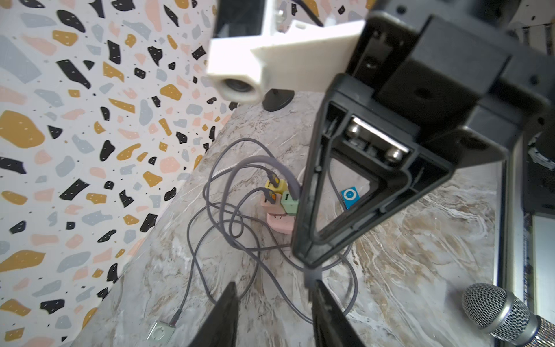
front-most of the spot at (485, 65), the spot at (114, 229) = spot at (485, 65)
distance camera to the spot at (482, 159) (inches) = 2.7
sensor-to-spot at (137, 119) distance (inches) = 21.0
the spot at (236, 272) depth from viewpoint (inches) = 15.7
